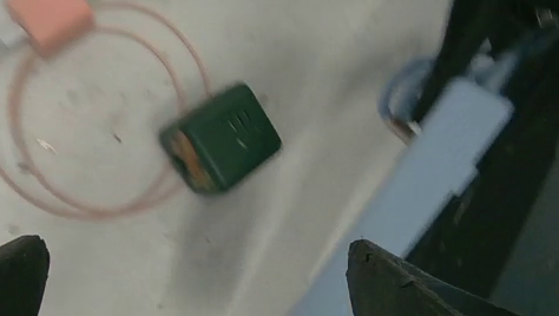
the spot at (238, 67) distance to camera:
40.5 cm.
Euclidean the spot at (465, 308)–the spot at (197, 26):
34.0 cm.
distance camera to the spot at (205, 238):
38.0 cm.
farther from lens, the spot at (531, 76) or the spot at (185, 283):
The spot at (185, 283).
